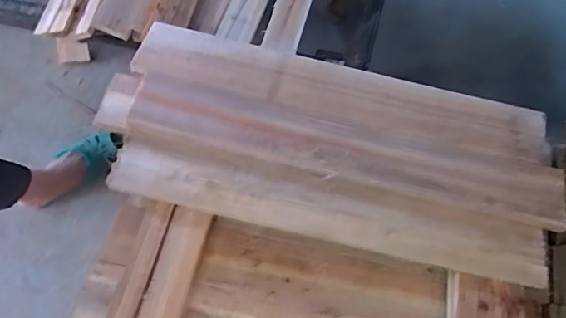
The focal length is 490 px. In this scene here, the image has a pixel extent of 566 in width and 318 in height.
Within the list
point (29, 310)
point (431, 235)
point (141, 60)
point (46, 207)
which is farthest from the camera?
point (46, 207)

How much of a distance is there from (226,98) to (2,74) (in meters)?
0.854

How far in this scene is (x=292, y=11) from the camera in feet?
3.294

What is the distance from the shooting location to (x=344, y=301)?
54.7 cm

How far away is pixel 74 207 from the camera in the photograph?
1.027 meters

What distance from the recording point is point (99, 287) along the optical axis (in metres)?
0.545

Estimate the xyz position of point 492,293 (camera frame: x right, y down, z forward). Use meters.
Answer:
(0.224, 0.144, 0.518)

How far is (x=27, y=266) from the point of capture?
95.4 cm

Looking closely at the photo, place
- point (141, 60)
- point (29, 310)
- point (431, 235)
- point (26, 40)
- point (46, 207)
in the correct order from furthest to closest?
point (26, 40), point (46, 207), point (29, 310), point (141, 60), point (431, 235)

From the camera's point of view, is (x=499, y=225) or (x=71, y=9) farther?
(x=71, y=9)

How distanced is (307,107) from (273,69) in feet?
0.208

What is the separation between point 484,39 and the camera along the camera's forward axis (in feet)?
4.769

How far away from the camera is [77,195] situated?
1031 mm

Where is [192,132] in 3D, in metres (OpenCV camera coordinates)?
(-0.104, -0.031, 0.561)

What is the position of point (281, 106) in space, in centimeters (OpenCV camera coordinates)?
(-0.2, -6.2, 57.4)

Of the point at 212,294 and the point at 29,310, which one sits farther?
the point at 29,310

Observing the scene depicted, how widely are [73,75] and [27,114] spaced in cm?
13.7

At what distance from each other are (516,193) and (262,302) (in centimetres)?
30.9

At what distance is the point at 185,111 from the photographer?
1.872ft

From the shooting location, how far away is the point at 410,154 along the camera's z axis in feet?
1.814

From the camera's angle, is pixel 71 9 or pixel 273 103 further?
pixel 71 9

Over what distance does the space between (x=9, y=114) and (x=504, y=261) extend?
1086 mm

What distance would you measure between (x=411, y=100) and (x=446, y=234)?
16.1 centimetres
